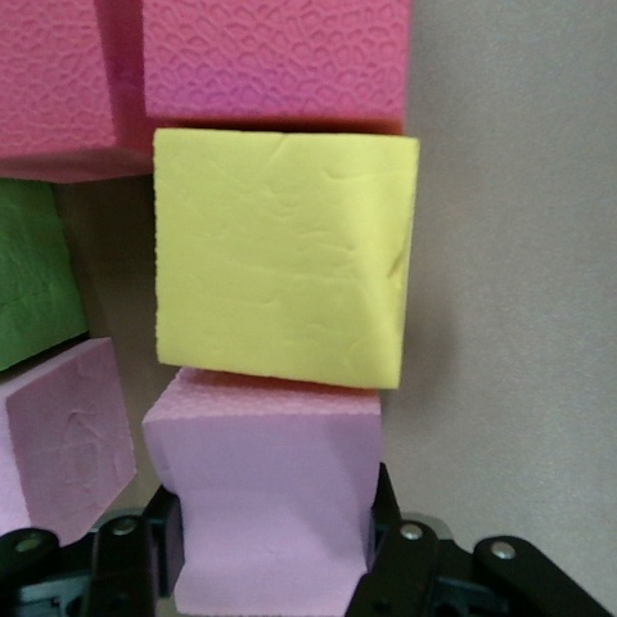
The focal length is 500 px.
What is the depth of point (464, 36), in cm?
15.1
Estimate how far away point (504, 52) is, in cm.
14.9
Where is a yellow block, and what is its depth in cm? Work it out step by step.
Pixel: (284, 230)
Endpoints: (156, 252), (408, 263)
Size in pixels = sqrt((408 - 156)^2 + (263 - 252)^2) = 252 px
True size ≈ 6.1 cm
Distance = focal length * true size / size in pixels = 500 * 6.1 / 252 = 12.1 cm
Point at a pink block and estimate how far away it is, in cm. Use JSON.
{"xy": [23, 449], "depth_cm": 14.4}
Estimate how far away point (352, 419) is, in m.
0.117
